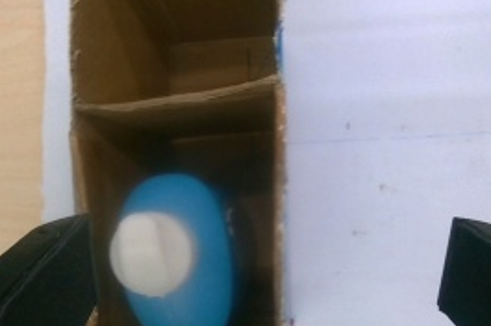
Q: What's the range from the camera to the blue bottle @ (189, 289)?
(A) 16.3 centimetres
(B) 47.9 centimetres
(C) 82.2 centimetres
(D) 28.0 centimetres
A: A
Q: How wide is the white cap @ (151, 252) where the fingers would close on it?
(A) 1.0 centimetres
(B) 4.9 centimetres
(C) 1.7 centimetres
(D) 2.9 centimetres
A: D
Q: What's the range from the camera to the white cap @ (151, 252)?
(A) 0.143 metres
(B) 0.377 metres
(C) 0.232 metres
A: A
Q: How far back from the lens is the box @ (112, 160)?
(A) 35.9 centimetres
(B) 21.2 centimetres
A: B
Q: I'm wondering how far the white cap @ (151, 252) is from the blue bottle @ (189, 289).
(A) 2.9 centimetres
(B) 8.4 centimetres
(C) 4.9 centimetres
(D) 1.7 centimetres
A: A
